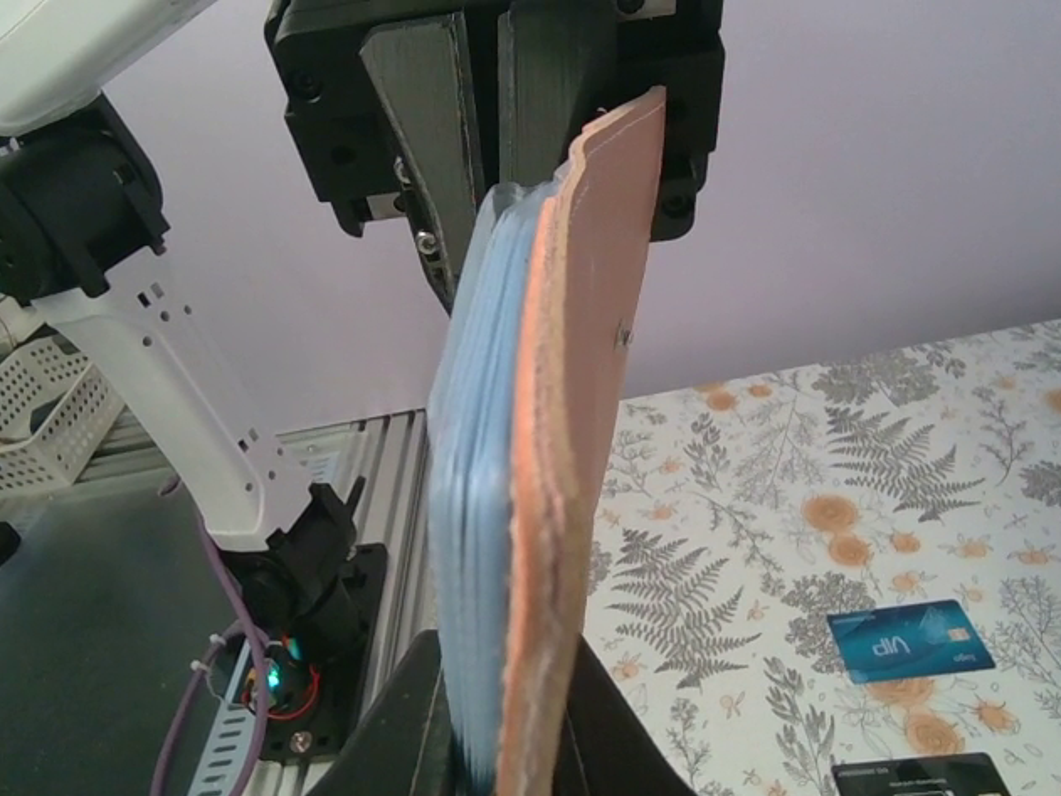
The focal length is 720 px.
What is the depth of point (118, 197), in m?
0.374
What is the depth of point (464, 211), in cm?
13.0
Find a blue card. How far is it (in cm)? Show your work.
Position in the image: (913, 640)
Edge pixels: (840, 650), (978, 633)
Size in pixels = √((978 − 840)² + (650 − 633)²) = 139 px
Physical size ≈ 8.7 cm
Distance = focal length × physical size / size in pixels = 720 × 8.7 / 139 = 45.1 cm
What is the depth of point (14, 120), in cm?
32.1
